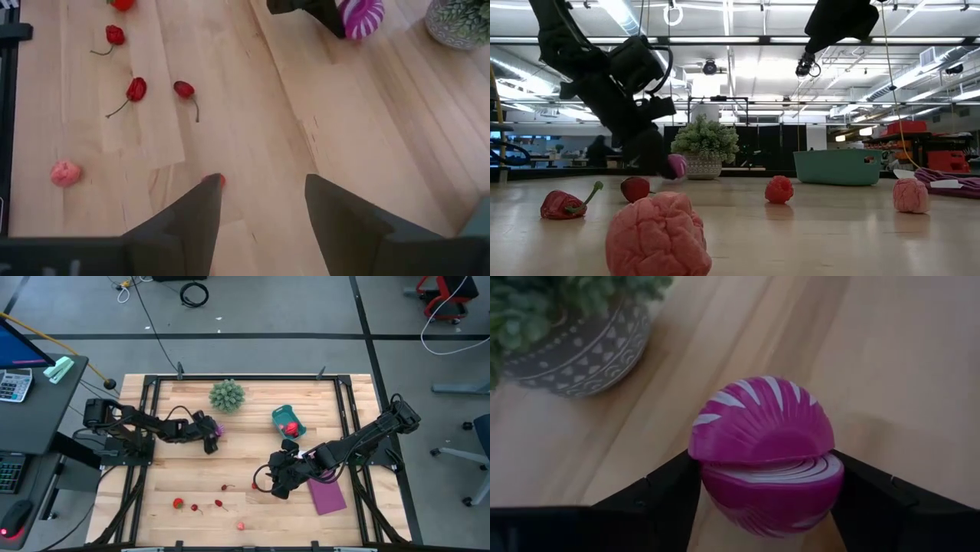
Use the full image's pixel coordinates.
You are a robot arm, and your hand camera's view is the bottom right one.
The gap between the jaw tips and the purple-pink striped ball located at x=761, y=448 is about 1.2 inches.
